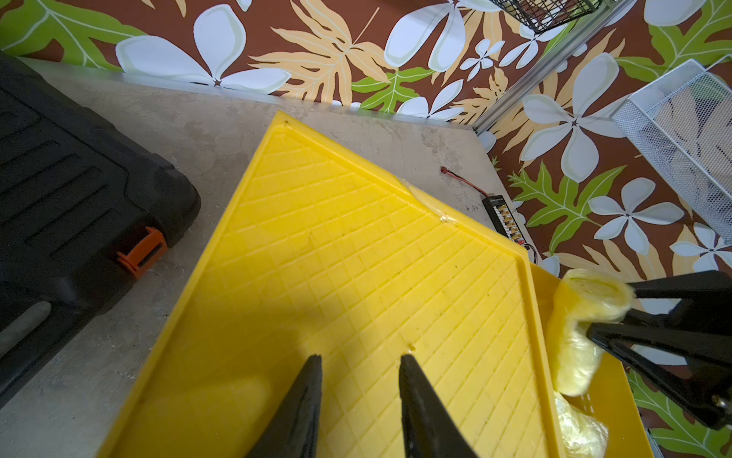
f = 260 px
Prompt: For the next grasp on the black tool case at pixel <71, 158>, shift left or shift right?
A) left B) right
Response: A

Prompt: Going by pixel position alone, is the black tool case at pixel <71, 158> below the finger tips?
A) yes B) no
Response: B

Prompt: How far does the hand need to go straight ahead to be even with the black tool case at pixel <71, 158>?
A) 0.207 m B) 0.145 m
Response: B

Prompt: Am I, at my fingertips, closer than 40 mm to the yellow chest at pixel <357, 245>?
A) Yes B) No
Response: B

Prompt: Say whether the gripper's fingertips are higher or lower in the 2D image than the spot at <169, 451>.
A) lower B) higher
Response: B

